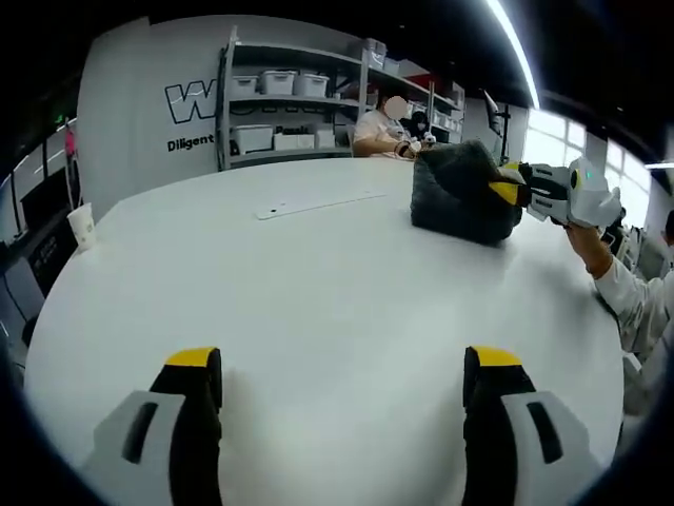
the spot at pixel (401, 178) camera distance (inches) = 28.3
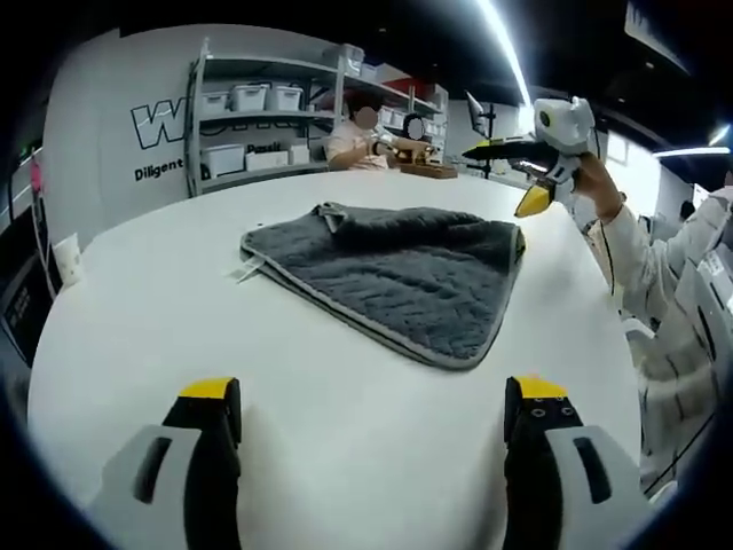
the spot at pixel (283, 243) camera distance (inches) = 11.7
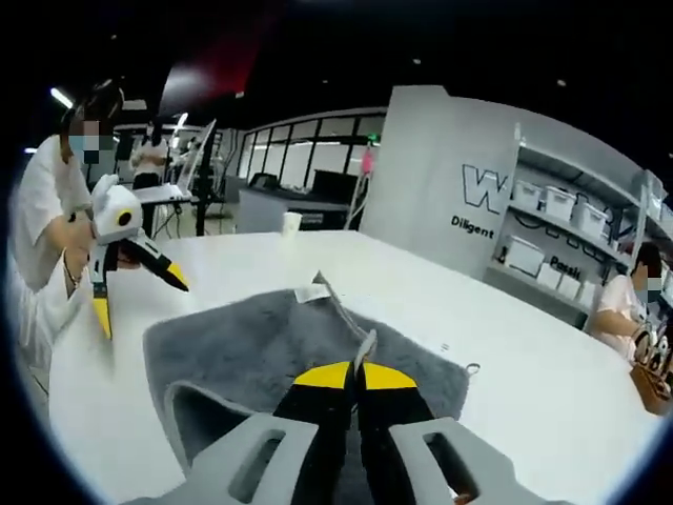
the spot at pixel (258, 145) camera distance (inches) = 206.0
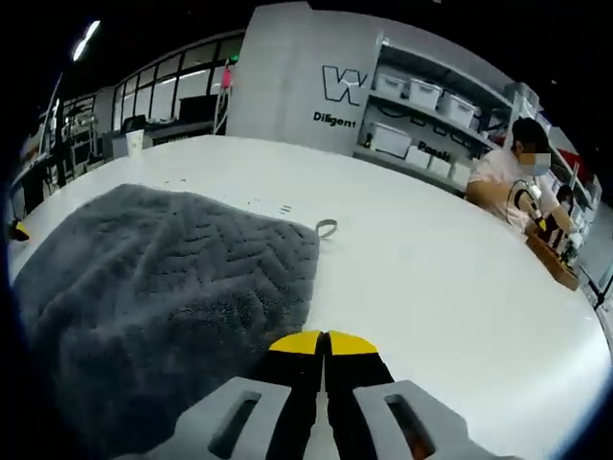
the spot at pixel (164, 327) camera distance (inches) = 3.1
